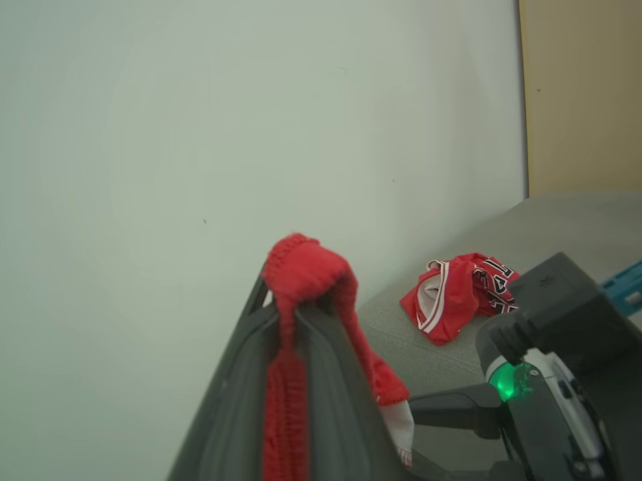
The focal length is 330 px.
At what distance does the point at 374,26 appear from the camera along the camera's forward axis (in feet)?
2.890

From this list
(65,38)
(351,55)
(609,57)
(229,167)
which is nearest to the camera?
(65,38)

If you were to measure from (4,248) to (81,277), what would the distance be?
11.5cm

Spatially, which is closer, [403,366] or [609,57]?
[403,366]

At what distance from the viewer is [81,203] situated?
1.615ft

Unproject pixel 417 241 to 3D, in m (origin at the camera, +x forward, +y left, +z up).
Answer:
(1.087, -0.311, -0.005)

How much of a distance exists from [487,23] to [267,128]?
3.273ft

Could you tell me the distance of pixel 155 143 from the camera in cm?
56.3

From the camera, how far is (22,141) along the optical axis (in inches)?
17.18

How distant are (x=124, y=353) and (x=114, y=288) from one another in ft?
0.401

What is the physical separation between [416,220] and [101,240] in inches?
34.56

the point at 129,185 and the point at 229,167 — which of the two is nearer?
the point at 129,185

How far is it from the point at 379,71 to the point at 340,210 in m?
0.398

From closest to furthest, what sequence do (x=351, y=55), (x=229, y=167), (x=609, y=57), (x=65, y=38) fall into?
(x=65, y=38), (x=229, y=167), (x=351, y=55), (x=609, y=57)

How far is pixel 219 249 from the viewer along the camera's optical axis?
655 millimetres

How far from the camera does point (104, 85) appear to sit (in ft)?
1.658

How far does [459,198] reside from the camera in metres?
1.228

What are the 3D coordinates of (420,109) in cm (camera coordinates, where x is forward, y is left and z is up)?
(104.0, -30.4, 40.1)

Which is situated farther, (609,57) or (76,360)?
(609,57)

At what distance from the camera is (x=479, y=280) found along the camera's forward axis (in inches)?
21.52

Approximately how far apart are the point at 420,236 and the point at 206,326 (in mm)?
740

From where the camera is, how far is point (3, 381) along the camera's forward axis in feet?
1.403

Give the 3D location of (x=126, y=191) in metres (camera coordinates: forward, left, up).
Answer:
(0.536, 0.339, 0.087)
